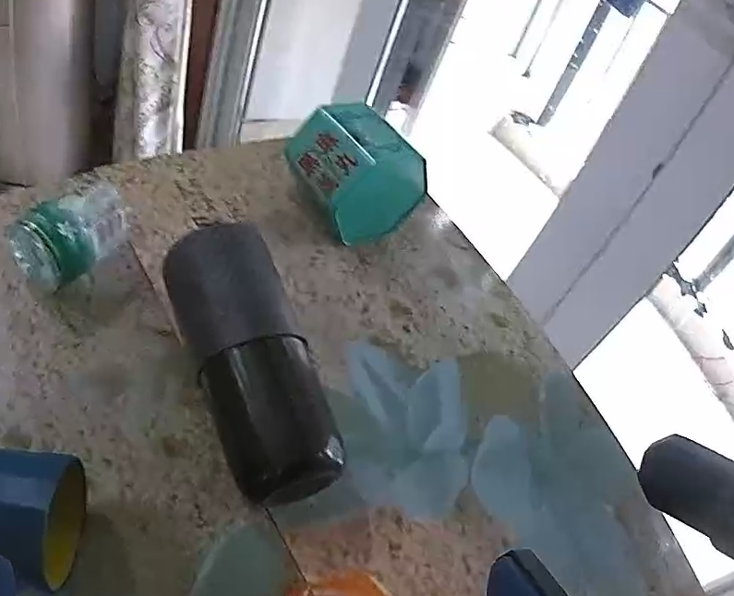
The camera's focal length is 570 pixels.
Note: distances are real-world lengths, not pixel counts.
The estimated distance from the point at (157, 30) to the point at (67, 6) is twenty-four centimetres.
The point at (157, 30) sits one hundred nineteen centimetres from the camera.
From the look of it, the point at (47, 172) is one hundred thirty-eight centimetres from the camera.
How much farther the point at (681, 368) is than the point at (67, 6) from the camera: eighty-three centimetres.
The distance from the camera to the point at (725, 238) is one hundred ninety-four centimetres.
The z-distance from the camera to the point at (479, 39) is two hundred eight centimetres.
